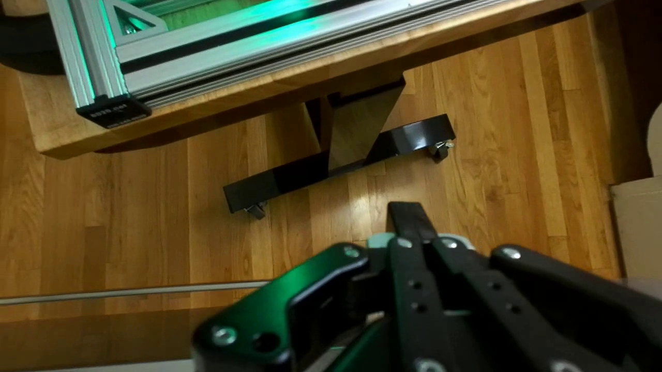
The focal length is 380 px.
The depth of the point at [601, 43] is 1.207m.
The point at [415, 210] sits 0.158m from the camera.
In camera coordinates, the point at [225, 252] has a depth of 1.053m.
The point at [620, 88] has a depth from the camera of 1.188m.
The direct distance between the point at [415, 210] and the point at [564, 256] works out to 1.145m.
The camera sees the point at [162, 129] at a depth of 0.338m.
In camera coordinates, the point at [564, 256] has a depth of 1.095m.
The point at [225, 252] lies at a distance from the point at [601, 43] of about 1.325m.
